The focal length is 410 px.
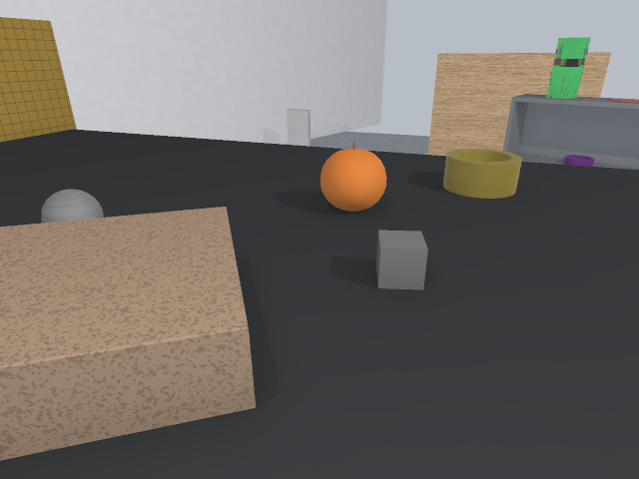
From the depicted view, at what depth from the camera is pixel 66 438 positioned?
20.8 cm

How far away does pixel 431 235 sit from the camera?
0.456 meters

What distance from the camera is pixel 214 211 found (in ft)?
1.209

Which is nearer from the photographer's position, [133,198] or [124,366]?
[124,366]

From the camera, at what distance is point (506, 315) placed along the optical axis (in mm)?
315

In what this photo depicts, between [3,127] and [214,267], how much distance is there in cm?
102.5

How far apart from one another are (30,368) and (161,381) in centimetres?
5.7

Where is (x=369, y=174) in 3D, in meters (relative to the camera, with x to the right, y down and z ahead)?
(0.059, -0.077, 0.483)

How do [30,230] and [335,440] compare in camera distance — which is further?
[30,230]

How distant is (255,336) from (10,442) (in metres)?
0.143

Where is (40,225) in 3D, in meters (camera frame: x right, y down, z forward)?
(-0.231, -0.012, 0.341)

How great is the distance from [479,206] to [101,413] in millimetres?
482

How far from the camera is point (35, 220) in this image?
50.7 centimetres

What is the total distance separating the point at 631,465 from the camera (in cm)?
20.0

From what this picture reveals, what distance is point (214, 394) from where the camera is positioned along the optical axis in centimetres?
22.2

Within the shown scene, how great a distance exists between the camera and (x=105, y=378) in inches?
7.90

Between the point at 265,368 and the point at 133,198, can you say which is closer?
the point at 265,368

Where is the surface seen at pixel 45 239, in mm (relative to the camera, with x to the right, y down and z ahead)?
(-208, 0, 313)

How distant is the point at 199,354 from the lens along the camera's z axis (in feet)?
0.686

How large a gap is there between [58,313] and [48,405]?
4.8cm

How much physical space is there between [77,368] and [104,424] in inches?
1.48

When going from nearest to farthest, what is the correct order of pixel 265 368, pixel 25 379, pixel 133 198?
pixel 25 379, pixel 265 368, pixel 133 198

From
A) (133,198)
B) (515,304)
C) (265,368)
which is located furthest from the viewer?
(133,198)
